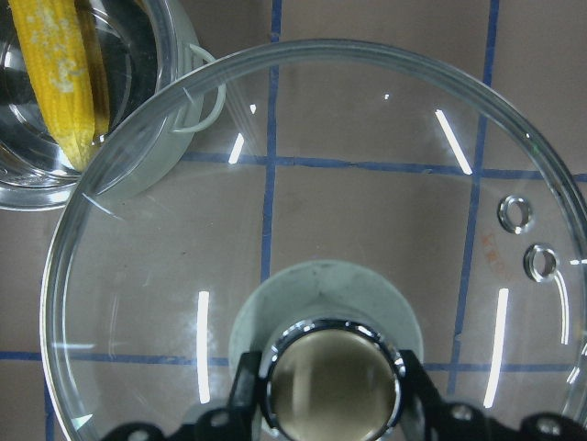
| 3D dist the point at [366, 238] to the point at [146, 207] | 0.243 m. |
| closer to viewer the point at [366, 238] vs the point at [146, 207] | The point at [146, 207]. |
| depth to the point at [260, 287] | 0.152 m. |
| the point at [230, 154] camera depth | 0.427 m. |
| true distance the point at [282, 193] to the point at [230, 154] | 0.078 m. |
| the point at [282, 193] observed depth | 0.476 m. |
